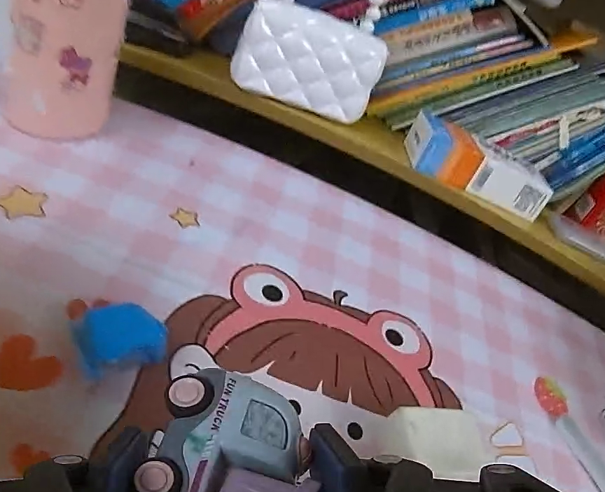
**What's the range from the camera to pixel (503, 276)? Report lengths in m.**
0.482 metres

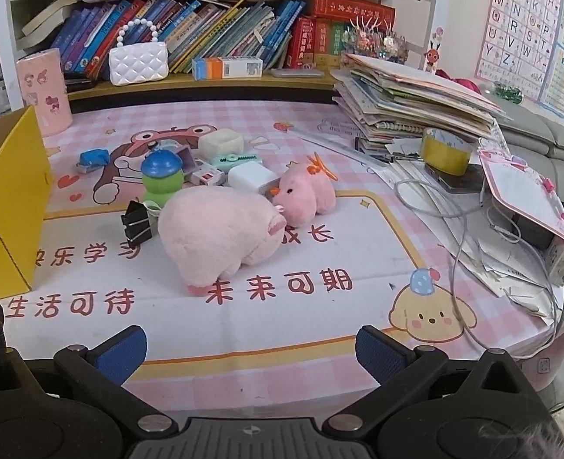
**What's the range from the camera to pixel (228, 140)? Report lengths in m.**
0.438 metres

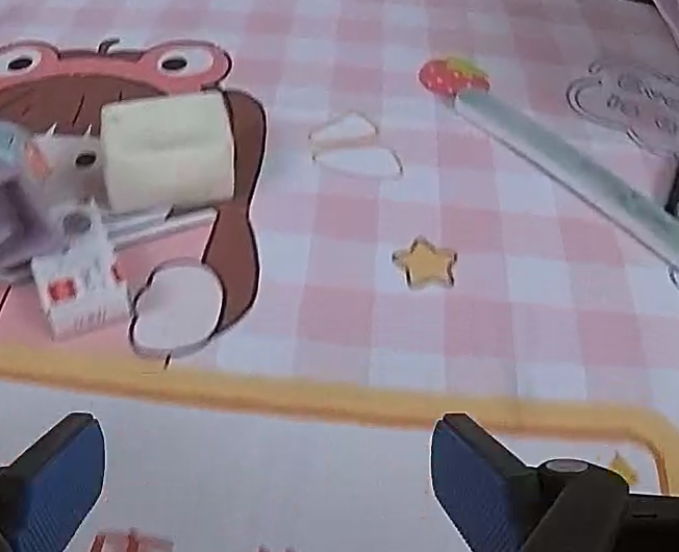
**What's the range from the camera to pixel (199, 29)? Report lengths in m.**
0.427 metres

